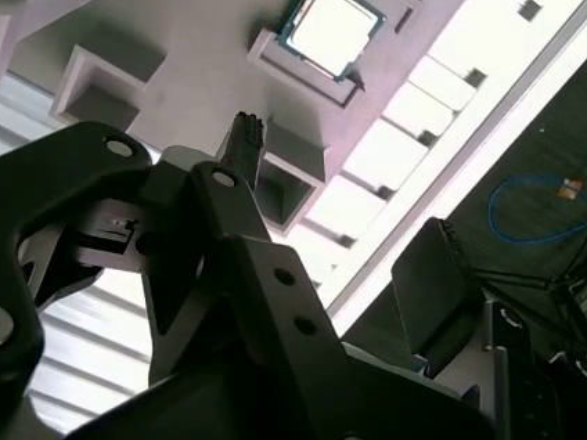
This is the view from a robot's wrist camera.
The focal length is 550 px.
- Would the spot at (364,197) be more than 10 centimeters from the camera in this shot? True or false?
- true
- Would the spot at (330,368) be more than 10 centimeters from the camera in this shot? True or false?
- false
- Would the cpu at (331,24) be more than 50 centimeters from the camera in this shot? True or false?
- false
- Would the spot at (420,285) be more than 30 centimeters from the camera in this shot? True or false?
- false
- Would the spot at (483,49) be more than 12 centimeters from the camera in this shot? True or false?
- true
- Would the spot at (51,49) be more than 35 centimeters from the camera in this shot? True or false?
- false
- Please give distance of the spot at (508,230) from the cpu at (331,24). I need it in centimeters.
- 122.5 centimeters
